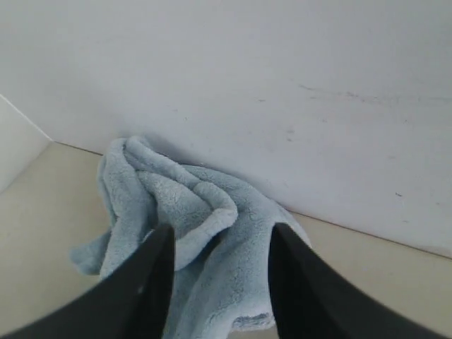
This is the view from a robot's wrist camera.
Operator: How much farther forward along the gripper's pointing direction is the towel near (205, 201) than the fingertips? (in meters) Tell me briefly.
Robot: About 0.161 metres, forward only.
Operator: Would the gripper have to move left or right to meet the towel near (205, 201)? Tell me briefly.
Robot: Left, as far as I can tell.
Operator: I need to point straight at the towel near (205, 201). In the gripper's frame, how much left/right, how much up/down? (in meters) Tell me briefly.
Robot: Move 0.014 metres left and 0.069 metres down.
